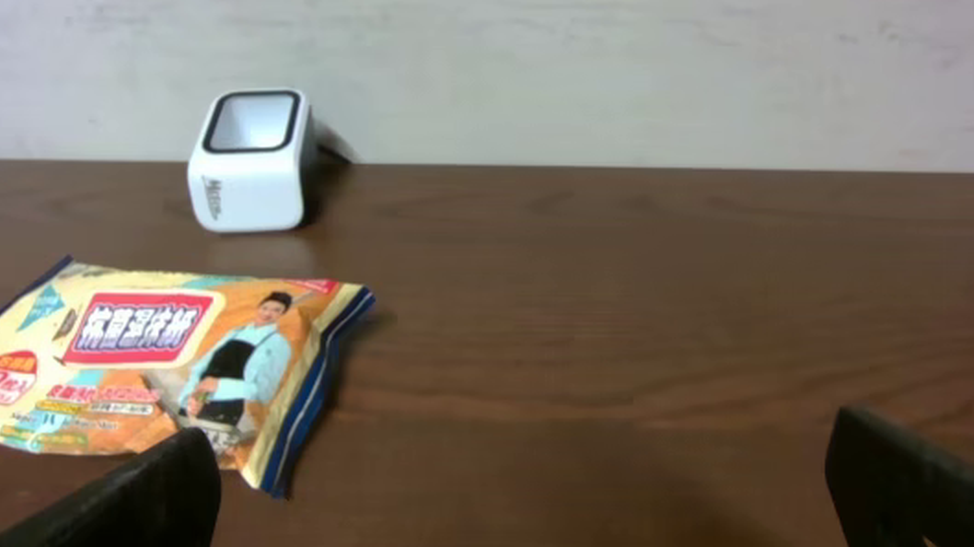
Q1. Is the white barcode scanner located at (255,155) located at the right of the gripper, in this picture?
1) No
2) Yes
A1. 1

Q2. Is the printed snack pouch located at (124,358) within a radius of 50 centimetres around the gripper fingertips?
1) Yes
2) No
A2. 1

Q3. What's the approach-axis offset to the white barcode scanner located at (255,155) from the fingertips?
1) 39 centimetres
2) 74 centimetres
A3. 1

